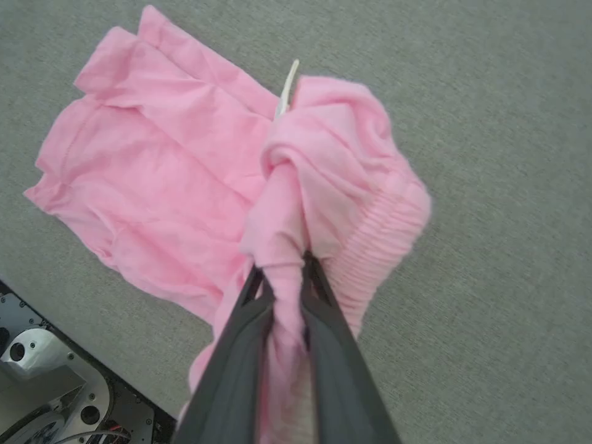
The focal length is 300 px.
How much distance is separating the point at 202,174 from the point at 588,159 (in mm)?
281

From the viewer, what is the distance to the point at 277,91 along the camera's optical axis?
8.69 inches

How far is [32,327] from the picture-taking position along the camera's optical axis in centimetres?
40.5

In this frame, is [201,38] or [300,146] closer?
[300,146]

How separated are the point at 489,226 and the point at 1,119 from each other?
1.239 feet

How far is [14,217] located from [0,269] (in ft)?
0.153

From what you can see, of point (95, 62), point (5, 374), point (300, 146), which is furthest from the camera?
point (5, 374)

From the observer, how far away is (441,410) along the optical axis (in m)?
0.206

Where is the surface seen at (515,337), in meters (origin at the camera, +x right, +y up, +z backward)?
(0.149, -0.078, -0.206)

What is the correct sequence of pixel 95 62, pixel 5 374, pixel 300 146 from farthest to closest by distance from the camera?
1. pixel 5 374
2. pixel 95 62
3. pixel 300 146

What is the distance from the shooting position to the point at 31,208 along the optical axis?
0.743 feet

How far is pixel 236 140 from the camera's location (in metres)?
0.204

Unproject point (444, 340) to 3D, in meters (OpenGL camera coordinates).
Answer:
(0.100, -0.080, -0.207)

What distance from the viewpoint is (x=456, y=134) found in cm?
21.8

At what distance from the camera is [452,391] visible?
206mm

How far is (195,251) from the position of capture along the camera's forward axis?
200 millimetres

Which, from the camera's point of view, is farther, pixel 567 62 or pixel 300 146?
pixel 567 62

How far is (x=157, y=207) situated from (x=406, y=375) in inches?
8.11

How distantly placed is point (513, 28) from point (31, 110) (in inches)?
15.18

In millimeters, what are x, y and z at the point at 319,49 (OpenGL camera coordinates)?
(17, 129, -226)

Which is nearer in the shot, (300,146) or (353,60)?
(300,146)

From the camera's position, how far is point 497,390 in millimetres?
205

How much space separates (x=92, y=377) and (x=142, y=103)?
0.356m
